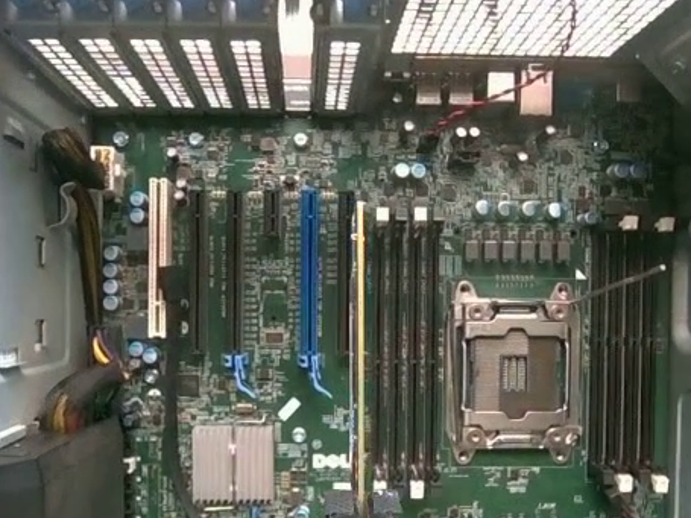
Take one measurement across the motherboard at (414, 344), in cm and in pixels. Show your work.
Actual size ≈ 30.6 cm
Endpoints: (128, 356), (667, 334)
Apparent size = √((667 - 128)² + (356 - 334)²) = 539 px
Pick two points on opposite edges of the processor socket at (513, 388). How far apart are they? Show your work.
Actual size ≈ 8.4 cm
Endpoints: (513, 300), (513, 448)
Apparent size = 448 - 300 = 148 px
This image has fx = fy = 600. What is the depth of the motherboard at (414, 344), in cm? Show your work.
Distance from the camera = focal length · actual size / apparent size = 600 · 30.6 / 539 = 34.1 cm
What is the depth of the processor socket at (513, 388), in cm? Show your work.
Distance from the camera = focal length · actual size / apparent size = 600 · 8.4 / 148 = 34.1 cm
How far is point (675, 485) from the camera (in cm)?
34.0
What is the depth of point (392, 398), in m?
0.335
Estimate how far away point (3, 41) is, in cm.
23.7
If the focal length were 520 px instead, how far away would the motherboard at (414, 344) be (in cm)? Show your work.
Distance from the camera = focal length · actual size / apparent size = 520 · 30.6 / 539 = 29.5 cm
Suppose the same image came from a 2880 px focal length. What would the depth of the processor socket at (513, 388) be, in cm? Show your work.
Distance from the camera = focal length · actual size / apparent size = 2880 · 8.4 / 148 = 163.5 cm
